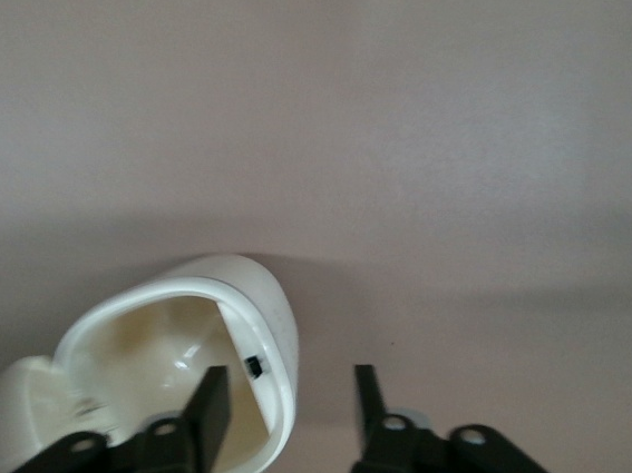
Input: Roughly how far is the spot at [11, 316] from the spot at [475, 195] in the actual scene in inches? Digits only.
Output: 17.1
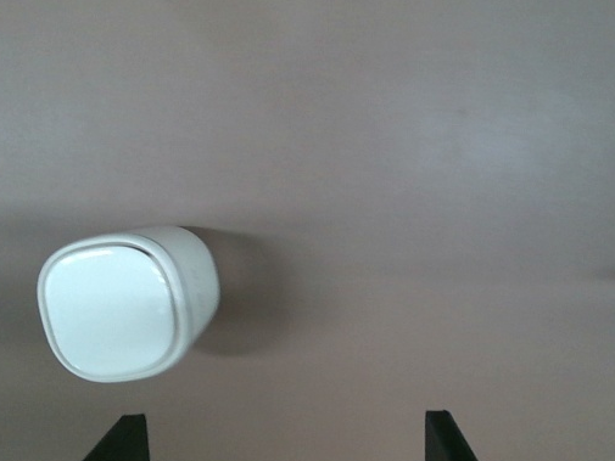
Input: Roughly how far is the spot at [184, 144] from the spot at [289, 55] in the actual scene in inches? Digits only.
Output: 5.8
